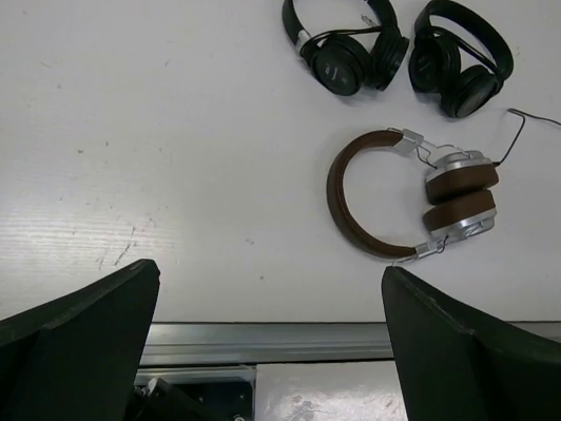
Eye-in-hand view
If the photo is cropped starting at the lower edge, would the headphones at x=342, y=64 be removed before the brown headband?

No

If the gripper and the brown headband were listed in the camera's left-to-right order, would the brown headband come first?

No

